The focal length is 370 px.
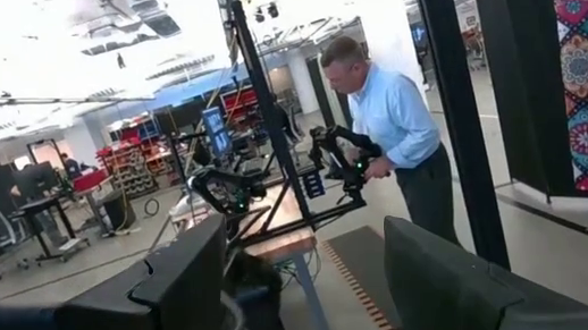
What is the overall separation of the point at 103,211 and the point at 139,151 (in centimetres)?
106.5

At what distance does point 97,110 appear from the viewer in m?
5.55

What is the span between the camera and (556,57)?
2439mm

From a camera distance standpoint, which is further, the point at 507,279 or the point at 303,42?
the point at 303,42

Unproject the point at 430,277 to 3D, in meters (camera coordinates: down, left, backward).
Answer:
(0.024, -0.029, -0.080)

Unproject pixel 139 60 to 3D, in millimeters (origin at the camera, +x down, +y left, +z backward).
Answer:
(-1552, 2306, -5358)

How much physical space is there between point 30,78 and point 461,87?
6.57 m

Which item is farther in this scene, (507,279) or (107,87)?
(107,87)

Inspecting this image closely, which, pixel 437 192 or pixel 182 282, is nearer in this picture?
pixel 182 282

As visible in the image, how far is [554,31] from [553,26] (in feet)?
0.10

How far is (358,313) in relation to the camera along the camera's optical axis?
2445 mm

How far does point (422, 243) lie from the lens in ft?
0.28

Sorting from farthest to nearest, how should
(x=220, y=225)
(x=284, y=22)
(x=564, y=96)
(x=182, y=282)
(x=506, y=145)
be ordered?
(x=284, y=22)
(x=506, y=145)
(x=564, y=96)
(x=220, y=225)
(x=182, y=282)

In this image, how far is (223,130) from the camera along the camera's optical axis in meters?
3.12

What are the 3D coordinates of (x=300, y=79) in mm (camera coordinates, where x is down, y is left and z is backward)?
(-1212, -82, -5268)

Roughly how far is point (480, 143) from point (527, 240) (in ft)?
7.82

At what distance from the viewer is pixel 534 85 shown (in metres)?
2.62

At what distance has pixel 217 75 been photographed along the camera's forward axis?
18.072ft

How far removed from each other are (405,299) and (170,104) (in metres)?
5.87

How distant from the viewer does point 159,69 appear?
5.40 m

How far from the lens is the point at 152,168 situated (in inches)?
225.83

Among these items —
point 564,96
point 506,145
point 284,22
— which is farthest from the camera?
point 284,22

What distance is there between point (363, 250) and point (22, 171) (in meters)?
5.21
